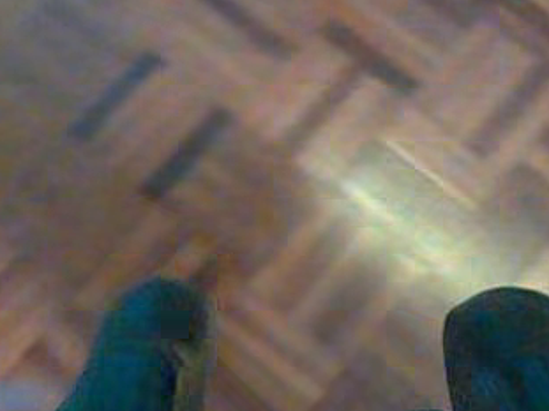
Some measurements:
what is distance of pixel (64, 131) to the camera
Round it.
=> 76 cm
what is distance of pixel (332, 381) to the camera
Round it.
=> 67 cm
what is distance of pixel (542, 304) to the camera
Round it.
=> 10 cm
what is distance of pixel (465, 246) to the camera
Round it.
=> 70 cm
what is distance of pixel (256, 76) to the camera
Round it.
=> 76 cm
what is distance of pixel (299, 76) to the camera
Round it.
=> 76 cm
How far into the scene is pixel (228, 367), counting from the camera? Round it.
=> 68 cm
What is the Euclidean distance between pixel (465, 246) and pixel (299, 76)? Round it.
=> 24 cm
